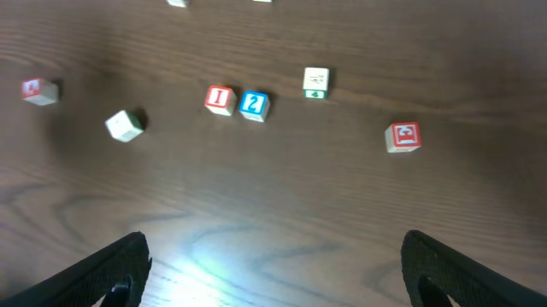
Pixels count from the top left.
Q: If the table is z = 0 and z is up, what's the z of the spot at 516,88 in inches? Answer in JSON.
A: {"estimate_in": 0.0}
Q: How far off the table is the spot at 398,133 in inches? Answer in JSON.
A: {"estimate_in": 1.2}
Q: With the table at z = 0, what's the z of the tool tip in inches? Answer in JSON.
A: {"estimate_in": 10.3}
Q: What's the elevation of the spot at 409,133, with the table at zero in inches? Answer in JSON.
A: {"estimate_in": 1.2}
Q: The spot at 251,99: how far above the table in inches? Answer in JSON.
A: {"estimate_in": 1.2}
